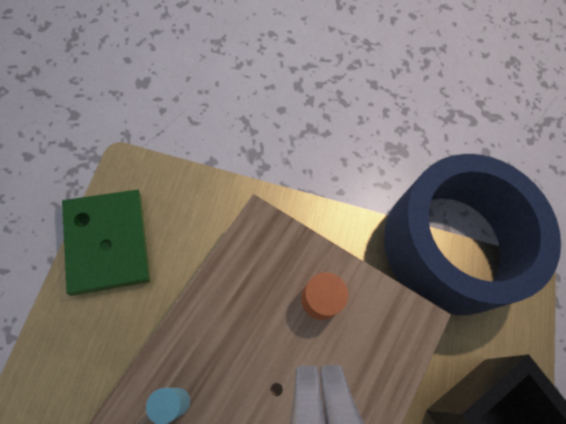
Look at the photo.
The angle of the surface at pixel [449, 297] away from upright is 0°.
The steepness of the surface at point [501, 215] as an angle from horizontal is 90°.
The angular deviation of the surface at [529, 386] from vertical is 0°.
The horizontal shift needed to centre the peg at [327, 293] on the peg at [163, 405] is 0.10 metres.
